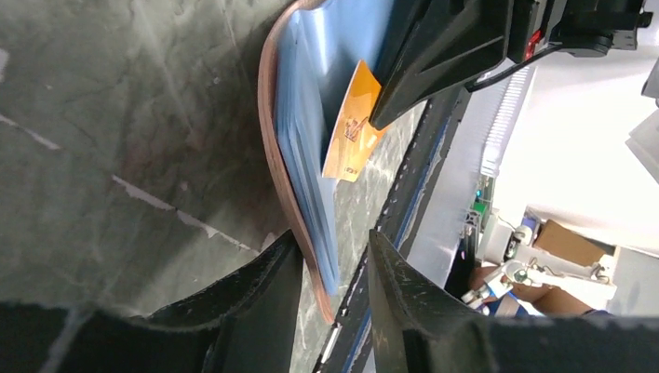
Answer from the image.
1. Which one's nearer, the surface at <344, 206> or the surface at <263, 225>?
surface at <263, 225>
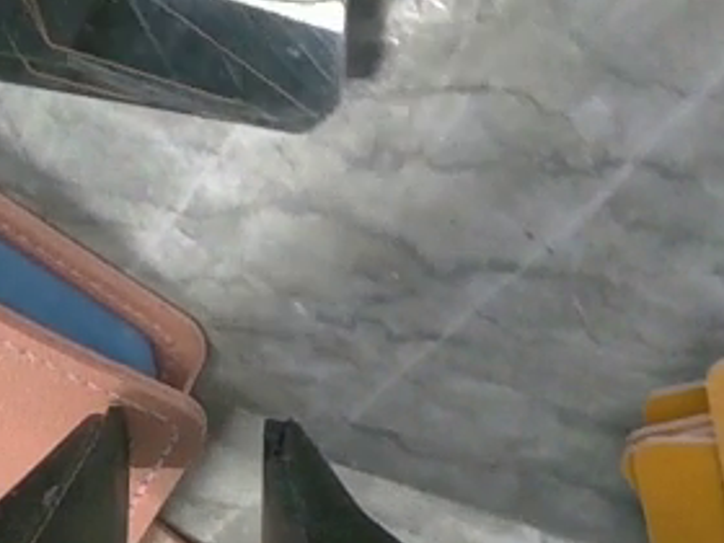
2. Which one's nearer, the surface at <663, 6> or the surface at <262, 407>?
surface at <663, 6>
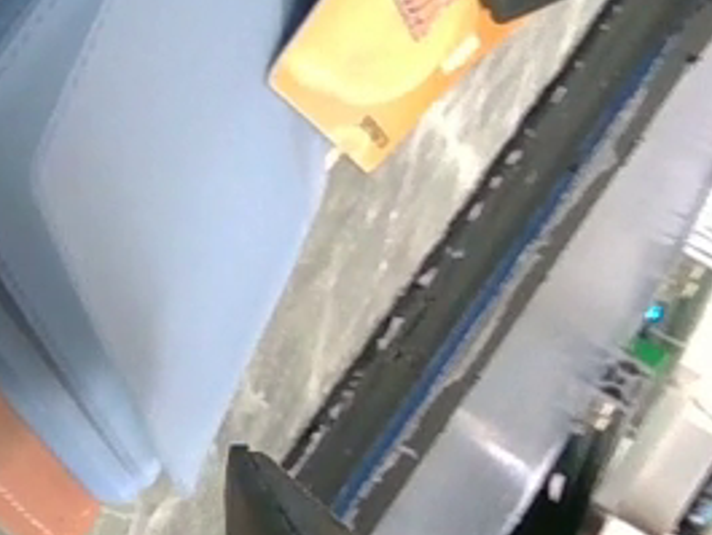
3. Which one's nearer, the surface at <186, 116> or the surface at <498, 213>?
surface at <186, 116>
